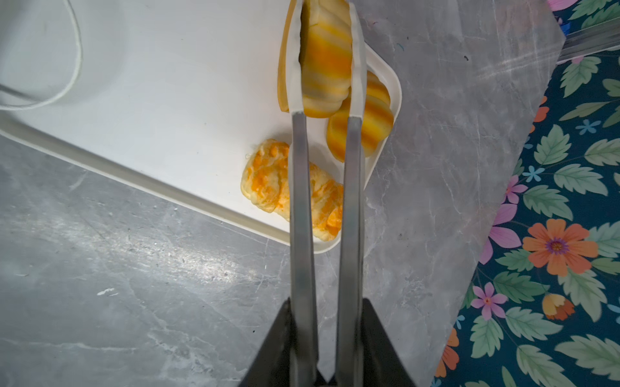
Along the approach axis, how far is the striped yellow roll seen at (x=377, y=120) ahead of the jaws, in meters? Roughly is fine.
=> That'd be 0.15 meters.
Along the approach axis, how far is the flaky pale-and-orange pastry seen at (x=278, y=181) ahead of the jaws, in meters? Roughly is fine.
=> That'd be 0.11 meters.
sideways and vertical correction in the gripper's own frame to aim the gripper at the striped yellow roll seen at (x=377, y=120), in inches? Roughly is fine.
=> Move 2 inches to the right and 2 inches up.
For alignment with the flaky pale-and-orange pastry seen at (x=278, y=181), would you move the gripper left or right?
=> Left, that's it.
